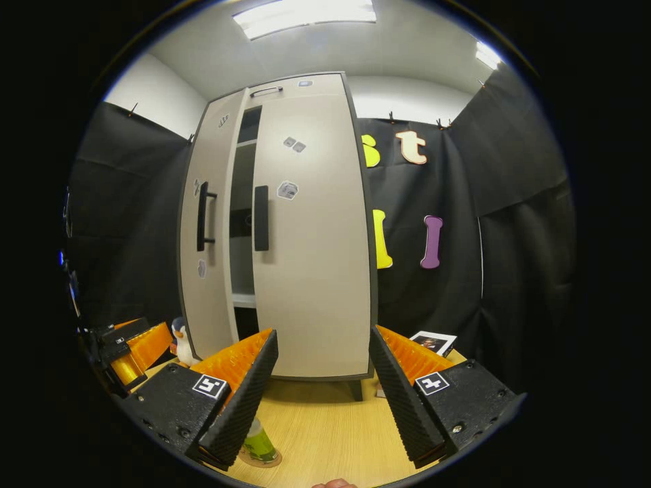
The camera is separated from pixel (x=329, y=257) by 0.37 meters.
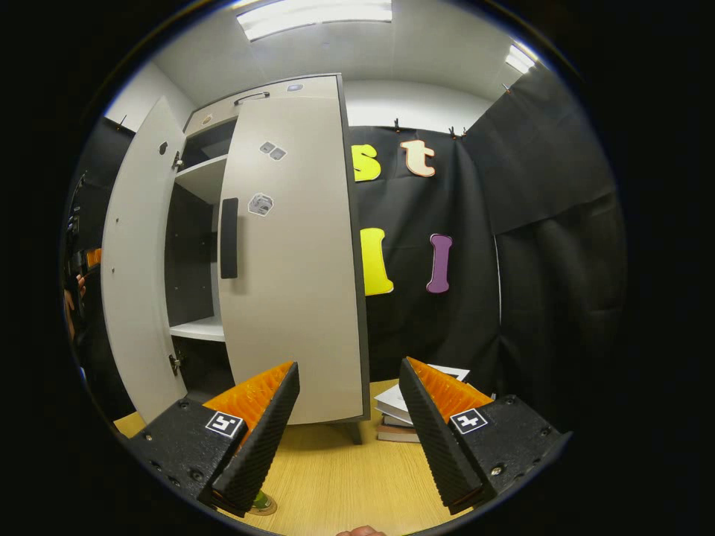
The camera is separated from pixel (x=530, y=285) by 0.71 meters.
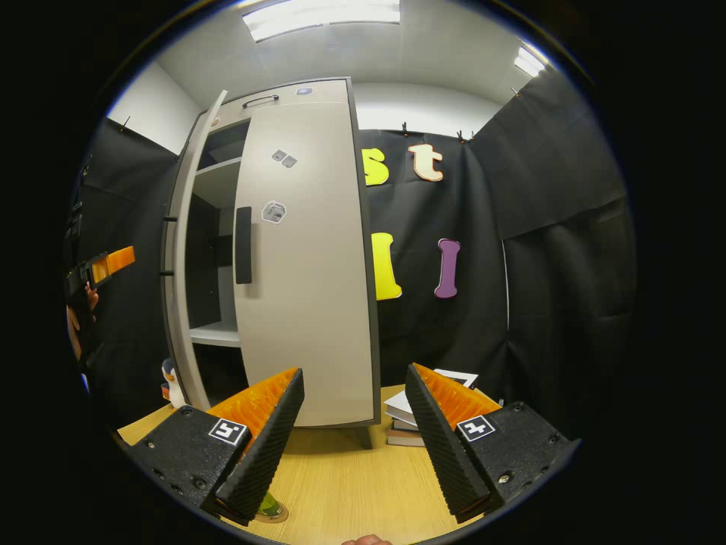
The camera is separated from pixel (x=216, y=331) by 0.48 meters.
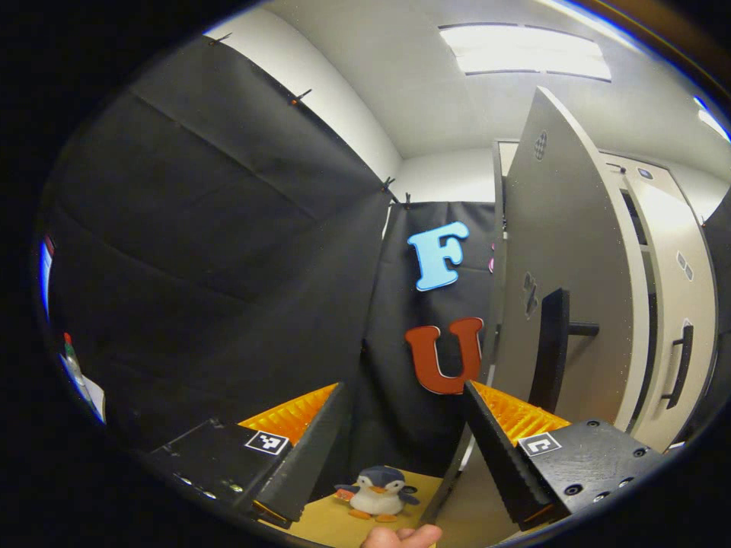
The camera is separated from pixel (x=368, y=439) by 0.93 meters.
